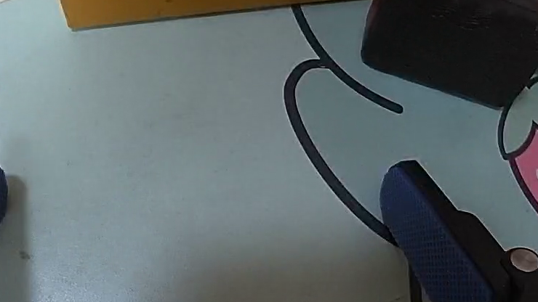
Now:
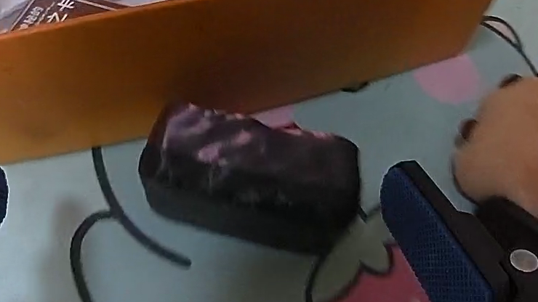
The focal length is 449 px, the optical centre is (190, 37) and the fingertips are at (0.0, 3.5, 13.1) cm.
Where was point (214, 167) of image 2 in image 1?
out of view
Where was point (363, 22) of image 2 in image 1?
out of view
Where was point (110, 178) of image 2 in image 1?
[314, 31]
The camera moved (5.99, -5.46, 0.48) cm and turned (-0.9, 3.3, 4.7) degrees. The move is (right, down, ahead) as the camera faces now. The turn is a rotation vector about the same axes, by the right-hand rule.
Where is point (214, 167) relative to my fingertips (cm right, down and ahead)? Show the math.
Match in image 1: out of view, so can't triangulate
Depth ≈ 10.7 cm
Right of the camera = (x − centre x) × depth ÷ focal length = (214 − 190) × 10.7 ÷ 449 = 0.6 cm
Down from the camera = (y − centre y) × depth ÷ focal length = (167 − 37) × 10.7 ÷ 449 = 3.1 cm
From the fingertips = (right, down, depth) − fingertips = (0.6, 3.1, 10.7) − (0.0, 3.5, 13.1) = (0.6, -0.4, -2.4) cm
Would the fingertips close on that exact spot? yes
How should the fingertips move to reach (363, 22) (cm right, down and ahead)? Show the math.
Match in image 1: out of view, so can't triangulate
Depth ≈ 13.1 cm
Right of the camera ≈ 5.3 cm
Down from the camera ≈ -0.5 cm
From the fingertips = (right, down, depth) − fingertips = (5.3, -0.5, 13.1) − (0.0, 3.5, 13.1) = (5.3, -4.0, 0.0) cm
Would the fingertips close on that exact spot? no
